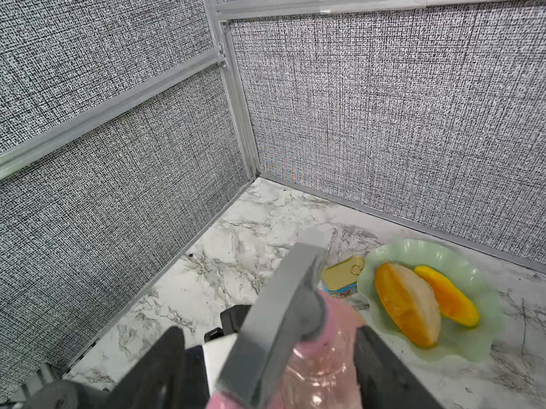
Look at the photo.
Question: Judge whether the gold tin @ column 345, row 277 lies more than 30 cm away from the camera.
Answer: yes

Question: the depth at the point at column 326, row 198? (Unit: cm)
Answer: around 80.2 cm

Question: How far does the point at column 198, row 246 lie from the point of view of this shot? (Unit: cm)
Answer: around 75.2 cm

